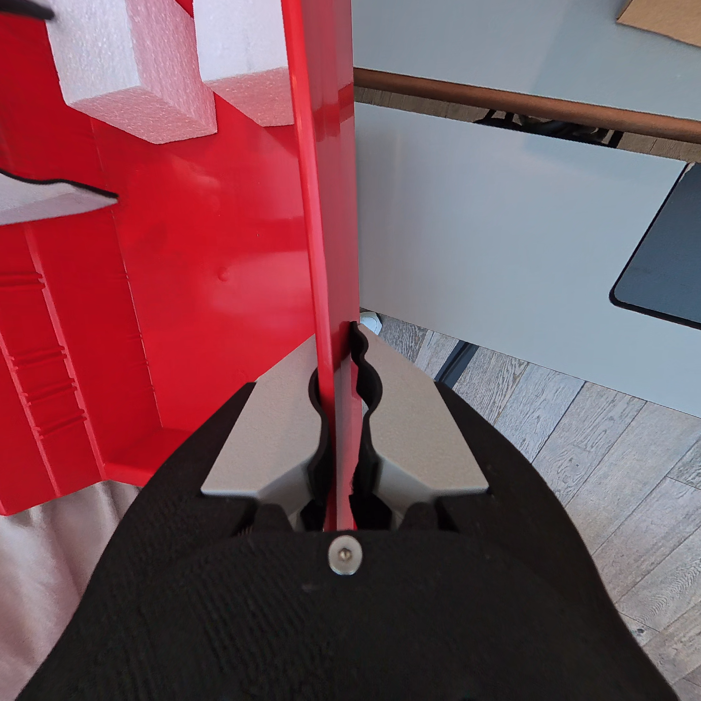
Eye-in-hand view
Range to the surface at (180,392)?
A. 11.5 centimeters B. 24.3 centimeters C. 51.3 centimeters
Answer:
B
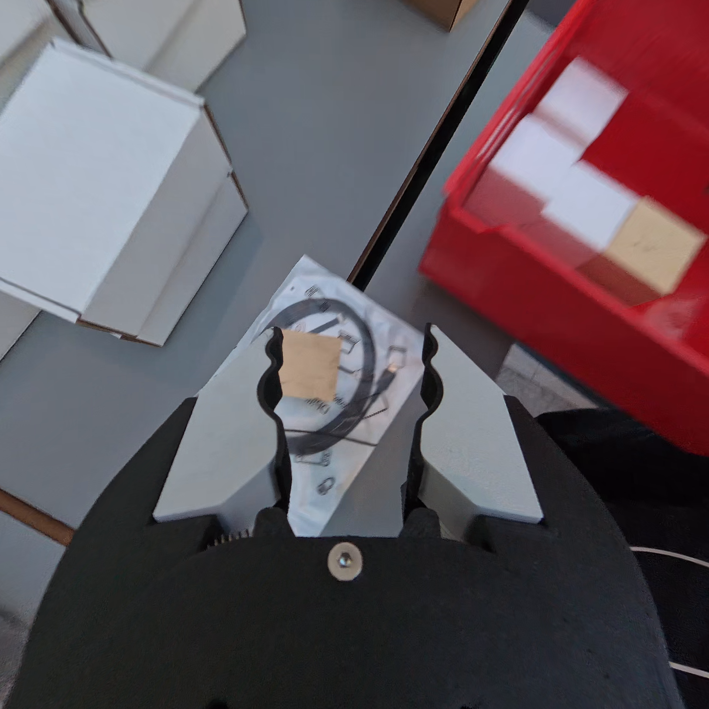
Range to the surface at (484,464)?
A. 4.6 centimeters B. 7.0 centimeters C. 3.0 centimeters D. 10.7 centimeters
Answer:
B
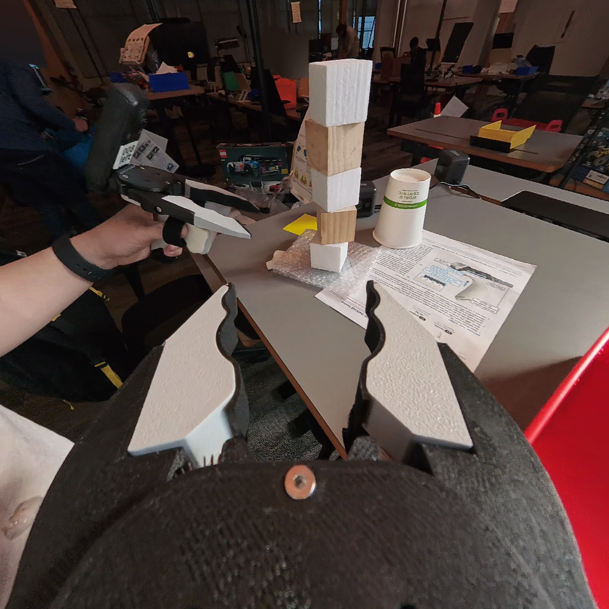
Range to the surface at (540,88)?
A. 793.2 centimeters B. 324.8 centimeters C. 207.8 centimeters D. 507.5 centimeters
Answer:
C
